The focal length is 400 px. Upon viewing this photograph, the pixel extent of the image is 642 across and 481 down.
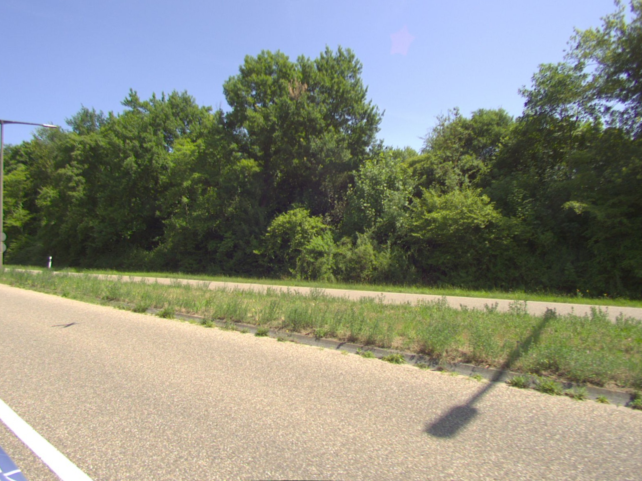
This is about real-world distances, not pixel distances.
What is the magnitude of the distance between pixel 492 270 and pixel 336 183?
51.3 ft

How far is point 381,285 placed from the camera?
824 inches

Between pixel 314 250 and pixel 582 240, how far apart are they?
41.0 feet

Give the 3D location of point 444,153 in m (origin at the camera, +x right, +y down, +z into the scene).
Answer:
(7.35, -5.05, 24.35)

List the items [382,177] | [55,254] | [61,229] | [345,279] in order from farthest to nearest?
[55,254]
[61,229]
[382,177]
[345,279]

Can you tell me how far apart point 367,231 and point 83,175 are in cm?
3122

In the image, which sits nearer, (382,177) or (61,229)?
(382,177)

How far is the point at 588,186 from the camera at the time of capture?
58.0ft

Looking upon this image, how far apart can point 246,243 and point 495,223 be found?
604 inches

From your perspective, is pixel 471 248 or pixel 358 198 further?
pixel 358 198

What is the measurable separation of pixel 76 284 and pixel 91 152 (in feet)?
95.7

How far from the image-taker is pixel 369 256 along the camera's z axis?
71.0 feet

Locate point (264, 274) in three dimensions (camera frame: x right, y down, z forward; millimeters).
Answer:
(-3635, 2109, 25547)

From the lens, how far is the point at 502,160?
888 inches

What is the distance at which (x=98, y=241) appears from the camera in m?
32.5

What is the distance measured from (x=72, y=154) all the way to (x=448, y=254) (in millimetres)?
40681

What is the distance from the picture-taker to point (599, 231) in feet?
55.0

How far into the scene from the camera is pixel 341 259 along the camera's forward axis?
73.8ft

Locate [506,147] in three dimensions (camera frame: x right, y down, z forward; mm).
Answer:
(10395, -5096, 23152)

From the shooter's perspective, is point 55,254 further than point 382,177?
Yes

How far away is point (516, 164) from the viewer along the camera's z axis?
22.9m

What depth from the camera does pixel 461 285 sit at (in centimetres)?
1859

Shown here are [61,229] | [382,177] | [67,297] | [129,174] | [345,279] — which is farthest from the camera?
[61,229]
